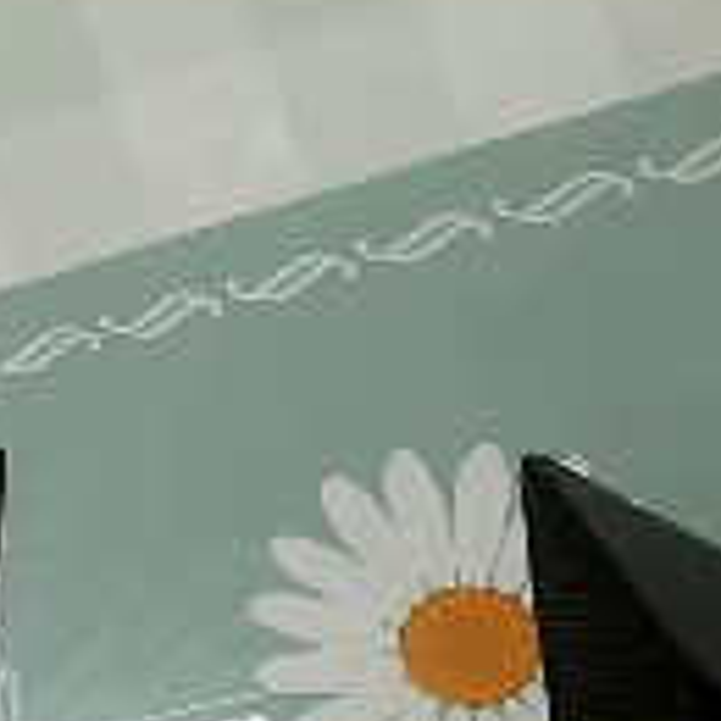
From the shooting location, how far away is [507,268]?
32.5 centimetres

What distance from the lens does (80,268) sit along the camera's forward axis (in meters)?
0.335

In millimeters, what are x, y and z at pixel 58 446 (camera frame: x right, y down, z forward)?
(-80, 23, 352)

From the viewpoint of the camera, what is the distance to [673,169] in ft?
1.029

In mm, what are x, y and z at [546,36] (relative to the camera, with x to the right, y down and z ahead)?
(43, -75, 306)

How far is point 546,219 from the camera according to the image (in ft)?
1.051

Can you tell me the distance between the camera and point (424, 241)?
32.5 centimetres

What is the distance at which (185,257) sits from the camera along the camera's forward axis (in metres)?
0.331

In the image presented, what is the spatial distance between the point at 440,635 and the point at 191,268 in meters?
0.119

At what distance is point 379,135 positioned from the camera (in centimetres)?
31.7

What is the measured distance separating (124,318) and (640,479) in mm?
136

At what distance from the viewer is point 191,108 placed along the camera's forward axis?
318mm

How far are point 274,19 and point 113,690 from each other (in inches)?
7.54

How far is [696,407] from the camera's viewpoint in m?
0.333

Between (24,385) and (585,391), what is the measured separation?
0.472 ft

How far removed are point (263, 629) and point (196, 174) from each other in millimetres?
126

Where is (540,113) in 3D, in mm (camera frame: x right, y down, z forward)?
(42, -58, 312)

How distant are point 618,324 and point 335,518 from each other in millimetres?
89
